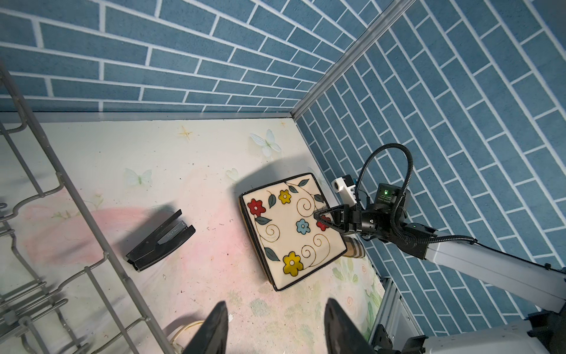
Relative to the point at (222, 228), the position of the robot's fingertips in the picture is lower.
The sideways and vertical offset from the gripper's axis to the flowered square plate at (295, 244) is 44mm to the right and 229mm down.
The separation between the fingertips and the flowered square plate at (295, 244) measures 379mm.
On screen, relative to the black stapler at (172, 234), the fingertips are lower.
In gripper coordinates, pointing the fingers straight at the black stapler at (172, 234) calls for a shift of 176mm to the left and 125mm down.
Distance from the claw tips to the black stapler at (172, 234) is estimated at 297mm.
